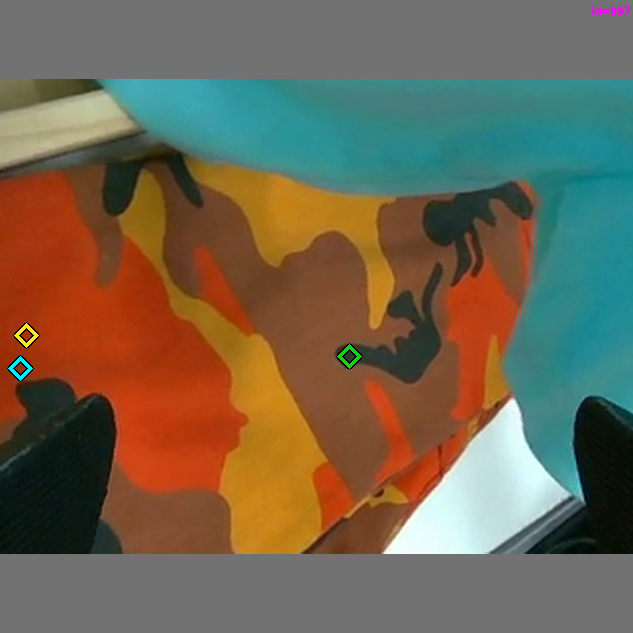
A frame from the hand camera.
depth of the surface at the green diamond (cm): 41
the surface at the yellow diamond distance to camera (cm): 29
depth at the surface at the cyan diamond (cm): 29
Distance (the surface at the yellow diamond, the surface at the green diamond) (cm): 17
